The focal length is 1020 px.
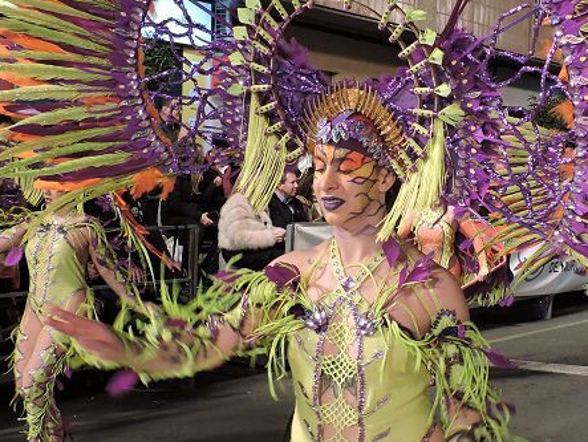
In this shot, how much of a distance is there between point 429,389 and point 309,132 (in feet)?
2.52

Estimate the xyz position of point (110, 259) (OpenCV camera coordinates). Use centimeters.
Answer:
(-105, 22, 604)

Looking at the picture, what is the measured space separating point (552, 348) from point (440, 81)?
27.3 feet

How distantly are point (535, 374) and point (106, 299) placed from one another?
3.76m

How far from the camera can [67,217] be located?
239 inches

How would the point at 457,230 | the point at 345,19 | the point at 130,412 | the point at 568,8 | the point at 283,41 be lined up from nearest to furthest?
the point at 568,8 → the point at 283,41 → the point at 457,230 → the point at 130,412 → the point at 345,19

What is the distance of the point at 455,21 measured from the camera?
248cm

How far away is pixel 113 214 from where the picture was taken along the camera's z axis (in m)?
6.88

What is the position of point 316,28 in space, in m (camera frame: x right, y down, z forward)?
(0.38, -3.08, 16.51)

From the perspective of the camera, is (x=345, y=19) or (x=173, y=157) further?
(x=345, y=19)

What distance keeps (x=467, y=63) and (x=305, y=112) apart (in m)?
0.47

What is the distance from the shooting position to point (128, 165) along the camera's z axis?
3.04 meters

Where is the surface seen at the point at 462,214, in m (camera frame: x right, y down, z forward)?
(0.47, -0.02, 2.82)

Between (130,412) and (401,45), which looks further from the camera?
(130,412)

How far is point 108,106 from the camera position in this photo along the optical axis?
2988 mm

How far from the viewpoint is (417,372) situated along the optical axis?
260 centimetres

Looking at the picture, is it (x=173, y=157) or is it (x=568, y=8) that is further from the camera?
(x=173, y=157)

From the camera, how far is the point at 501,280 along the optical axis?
156 inches

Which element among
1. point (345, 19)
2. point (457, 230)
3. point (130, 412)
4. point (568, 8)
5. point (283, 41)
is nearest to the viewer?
point (568, 8)

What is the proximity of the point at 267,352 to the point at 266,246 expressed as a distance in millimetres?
4083

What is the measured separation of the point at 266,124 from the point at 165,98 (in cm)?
37

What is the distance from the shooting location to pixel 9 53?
9.71 ft

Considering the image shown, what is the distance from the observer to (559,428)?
7.11 meters
